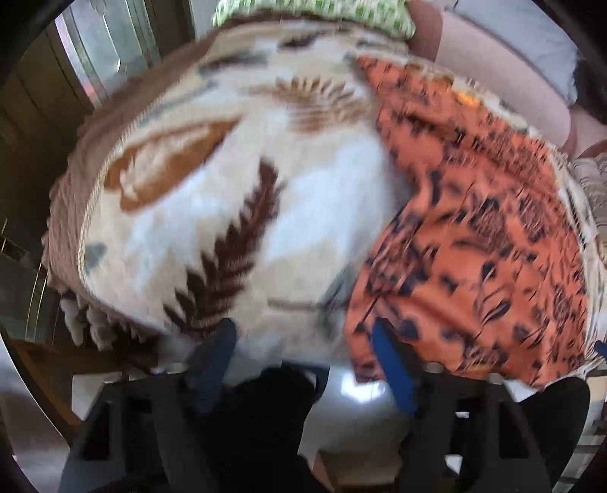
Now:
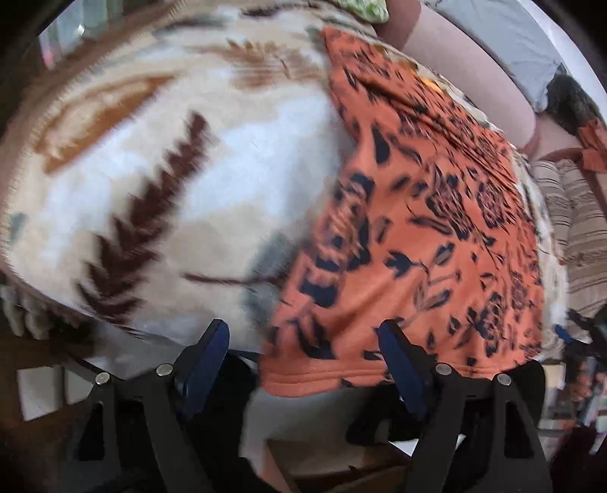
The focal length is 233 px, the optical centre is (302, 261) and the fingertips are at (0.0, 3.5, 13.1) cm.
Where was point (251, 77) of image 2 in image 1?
[305, 119]
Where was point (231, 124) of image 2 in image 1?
[296, 170]
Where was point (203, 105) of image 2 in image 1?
[268, 152]
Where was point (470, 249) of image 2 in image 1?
[512, 266]
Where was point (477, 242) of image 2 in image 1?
[518, 258]
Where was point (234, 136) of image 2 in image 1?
[301, 182]
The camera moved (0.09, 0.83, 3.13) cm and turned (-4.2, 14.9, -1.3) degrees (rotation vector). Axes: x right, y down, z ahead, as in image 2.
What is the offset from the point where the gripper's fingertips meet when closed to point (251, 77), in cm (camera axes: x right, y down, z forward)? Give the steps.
Same point in image 1: (305, 119)
Lens distortion: too large to triangulate
Depth ≈ 16.1 cm
Right of the camera ≈ -4.7 cm
Down from the camera ≈ -17.0 cm
From the fingertips = (right, down, depth) - fingertips = (-4.7, -17.0, 16.1) - (0.0, 3.5, 13.1) = (-4.7, -20.5, 3.0) cm
Is that point where the fingertips would close? no
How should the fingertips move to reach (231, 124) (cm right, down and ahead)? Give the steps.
Same point in image 1: (296, 170)
Lens distortion: too large to triangulate
Depth ≈ 13.9 cm
Right of the camera ≈ -5.1 cm
Down from the camera ≈ -9.7 cm
From the fingertips = (right, down, depth) - fingertips = (-5.1, -9.7, 13.9) - (0.0, 3.5, 13.1) = (-5.1, -13.2, 0.8) cm
Is that point where the fingertips would close? no
